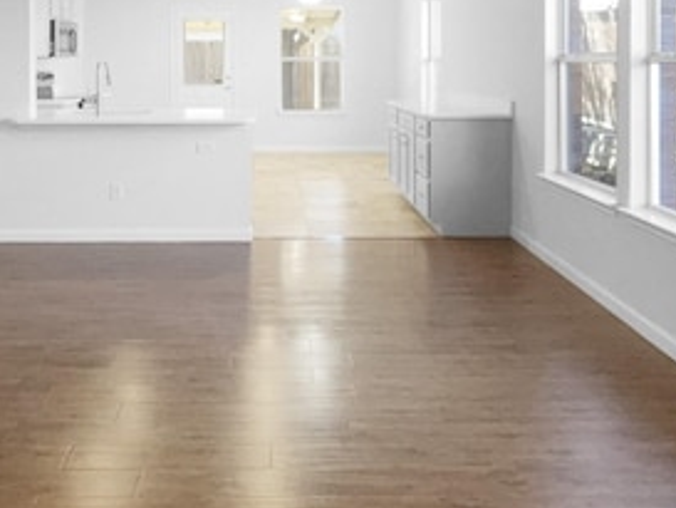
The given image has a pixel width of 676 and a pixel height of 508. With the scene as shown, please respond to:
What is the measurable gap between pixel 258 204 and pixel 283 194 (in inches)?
23.4

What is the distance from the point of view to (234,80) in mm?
11564

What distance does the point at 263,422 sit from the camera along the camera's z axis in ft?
10.3

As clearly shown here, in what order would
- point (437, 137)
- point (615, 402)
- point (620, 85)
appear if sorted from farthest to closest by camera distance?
1. point (437, 137)
2. point (620, 85)
3. point (615, 402)

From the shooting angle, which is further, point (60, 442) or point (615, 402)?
point (615, 402)

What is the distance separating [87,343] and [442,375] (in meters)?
1.54

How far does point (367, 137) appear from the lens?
1190 cm

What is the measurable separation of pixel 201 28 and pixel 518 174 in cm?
632

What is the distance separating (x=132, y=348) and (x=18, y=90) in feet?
9.18

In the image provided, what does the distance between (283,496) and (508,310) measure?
229cm

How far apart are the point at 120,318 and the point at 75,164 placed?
208 centimetres

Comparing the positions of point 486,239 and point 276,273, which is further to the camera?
point 486,239

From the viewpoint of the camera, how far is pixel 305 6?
37.5 ft

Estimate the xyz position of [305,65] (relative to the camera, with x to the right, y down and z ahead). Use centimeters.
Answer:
(-44, -254, 1166)

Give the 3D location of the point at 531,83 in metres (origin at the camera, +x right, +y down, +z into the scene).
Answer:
(1.28, -1.16, 6.00)

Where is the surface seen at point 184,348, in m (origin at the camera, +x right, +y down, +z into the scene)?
(-0.68, 0.40, 3.88)

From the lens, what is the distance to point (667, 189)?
437 centimetres

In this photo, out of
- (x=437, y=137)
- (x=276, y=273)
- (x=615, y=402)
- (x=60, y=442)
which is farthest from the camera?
(x=437, y=137)

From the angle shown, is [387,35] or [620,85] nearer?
[620,85]

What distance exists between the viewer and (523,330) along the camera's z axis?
170 inches

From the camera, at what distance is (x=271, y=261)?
5.61 m

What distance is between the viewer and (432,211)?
6.63 metres

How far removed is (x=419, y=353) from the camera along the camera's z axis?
3.95m
